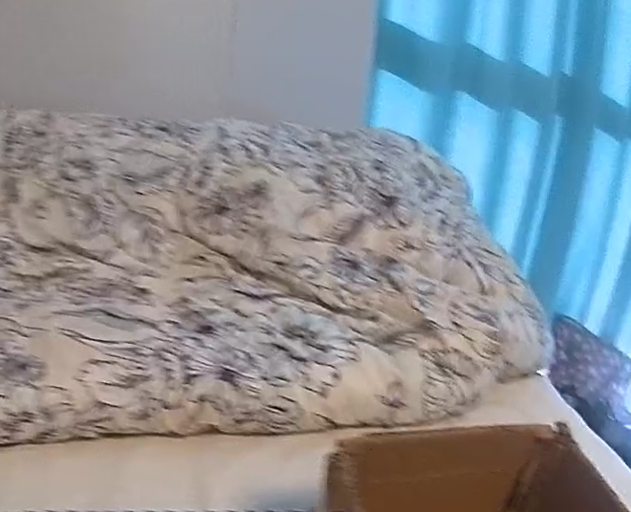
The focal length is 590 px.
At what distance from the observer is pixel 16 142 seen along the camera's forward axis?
906 millimetres

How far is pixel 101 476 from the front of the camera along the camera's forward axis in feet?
1.690

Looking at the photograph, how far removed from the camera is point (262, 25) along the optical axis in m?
1.261

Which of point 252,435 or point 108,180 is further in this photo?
point 108,180

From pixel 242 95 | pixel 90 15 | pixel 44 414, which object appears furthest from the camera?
pixel 242 95

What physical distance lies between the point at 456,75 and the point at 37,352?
131.4 cm

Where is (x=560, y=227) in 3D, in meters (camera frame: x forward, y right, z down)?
(1.843, 0.823, -0.122)

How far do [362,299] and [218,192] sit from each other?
27.0 cm

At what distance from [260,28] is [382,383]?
912mm

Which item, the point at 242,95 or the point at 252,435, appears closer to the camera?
the point at 252,435

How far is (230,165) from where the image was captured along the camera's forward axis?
2.902 feet

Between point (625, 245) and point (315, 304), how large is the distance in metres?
1.705

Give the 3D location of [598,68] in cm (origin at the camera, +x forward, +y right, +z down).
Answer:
(166.7, 93.5, -61.7)

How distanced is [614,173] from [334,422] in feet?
5.452

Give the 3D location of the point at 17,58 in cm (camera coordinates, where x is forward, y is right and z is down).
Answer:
(109.7, -59.4, -44.9)

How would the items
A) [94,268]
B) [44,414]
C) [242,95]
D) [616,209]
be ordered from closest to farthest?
[44,414], [94,268], [242,95], [616,209]

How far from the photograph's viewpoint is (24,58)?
1.104 meters

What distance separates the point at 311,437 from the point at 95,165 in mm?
526

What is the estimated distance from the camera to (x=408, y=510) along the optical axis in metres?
0.447

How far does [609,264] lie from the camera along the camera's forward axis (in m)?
2.004

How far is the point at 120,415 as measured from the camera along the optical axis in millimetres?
552

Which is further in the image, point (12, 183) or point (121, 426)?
point (12, 183)

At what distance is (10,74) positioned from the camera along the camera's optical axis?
3.617 feet
